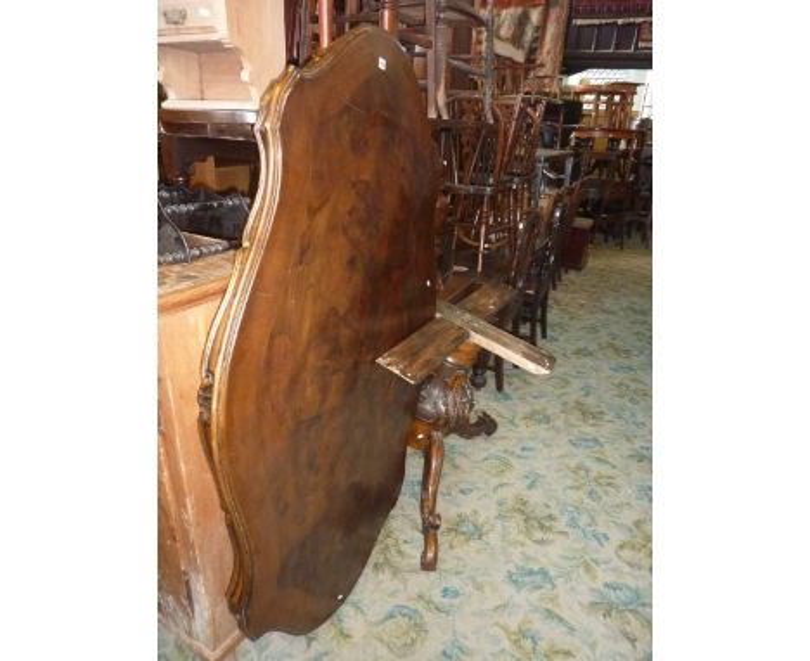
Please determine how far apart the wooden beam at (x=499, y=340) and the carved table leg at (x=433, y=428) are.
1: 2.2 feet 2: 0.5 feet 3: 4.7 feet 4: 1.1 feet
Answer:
4
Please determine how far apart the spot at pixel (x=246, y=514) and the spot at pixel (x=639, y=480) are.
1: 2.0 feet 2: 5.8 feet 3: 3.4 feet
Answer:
2
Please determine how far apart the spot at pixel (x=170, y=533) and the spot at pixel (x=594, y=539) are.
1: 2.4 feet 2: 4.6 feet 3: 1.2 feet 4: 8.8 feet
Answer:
2
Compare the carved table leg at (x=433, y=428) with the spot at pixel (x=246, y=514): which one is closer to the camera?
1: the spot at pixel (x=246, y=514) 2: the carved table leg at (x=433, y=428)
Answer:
1
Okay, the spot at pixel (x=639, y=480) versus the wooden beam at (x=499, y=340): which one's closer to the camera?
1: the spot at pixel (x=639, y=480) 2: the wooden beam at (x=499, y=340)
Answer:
2
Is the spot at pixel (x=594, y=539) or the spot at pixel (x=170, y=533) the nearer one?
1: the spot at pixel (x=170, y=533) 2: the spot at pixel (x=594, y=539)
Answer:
1
